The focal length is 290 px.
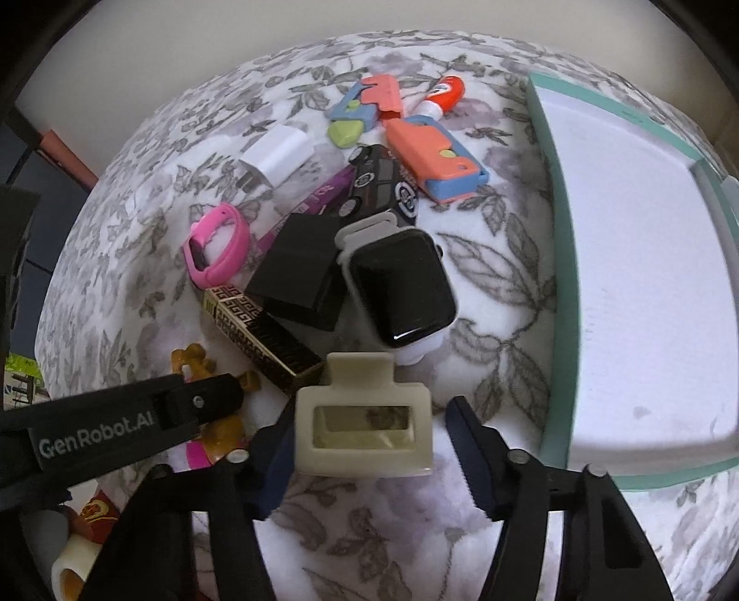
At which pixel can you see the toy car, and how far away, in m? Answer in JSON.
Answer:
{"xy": [381, 186], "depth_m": 0.121}

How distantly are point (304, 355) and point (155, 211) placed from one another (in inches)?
10.02

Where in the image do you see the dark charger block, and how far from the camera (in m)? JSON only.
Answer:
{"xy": [300, 272], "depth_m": 0.122}

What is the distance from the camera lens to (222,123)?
244 mm

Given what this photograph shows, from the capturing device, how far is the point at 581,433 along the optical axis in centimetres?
10.2

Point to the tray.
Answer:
[644, 300]

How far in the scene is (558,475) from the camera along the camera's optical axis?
66mm

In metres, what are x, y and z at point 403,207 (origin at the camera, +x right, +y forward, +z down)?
(0.013, 0.120, -0.053)

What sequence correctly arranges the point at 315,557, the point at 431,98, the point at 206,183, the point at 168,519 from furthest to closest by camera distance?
the point at 206,183 → the point at 431,98 → the point at 315,557 → the point at 168,519

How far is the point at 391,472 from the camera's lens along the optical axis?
9.1cm

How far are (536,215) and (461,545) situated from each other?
181 mm

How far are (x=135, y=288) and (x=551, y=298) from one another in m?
0.32

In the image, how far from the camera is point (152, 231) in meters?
0.21

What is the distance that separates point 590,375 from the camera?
10.8cm

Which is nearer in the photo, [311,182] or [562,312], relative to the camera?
[562,312]

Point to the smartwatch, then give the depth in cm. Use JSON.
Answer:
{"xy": [399, 287], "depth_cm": 10.0}

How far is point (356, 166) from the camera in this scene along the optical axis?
0.14 metres

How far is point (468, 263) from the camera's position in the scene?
0.454 feet

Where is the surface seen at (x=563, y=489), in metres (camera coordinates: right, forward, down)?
(0.056, 0.060, 0.049)

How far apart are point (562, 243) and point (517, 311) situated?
0.04 meters

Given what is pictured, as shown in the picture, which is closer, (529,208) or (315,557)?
(315,557)

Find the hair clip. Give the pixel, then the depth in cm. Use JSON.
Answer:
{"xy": [365, 420], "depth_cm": 12.1}
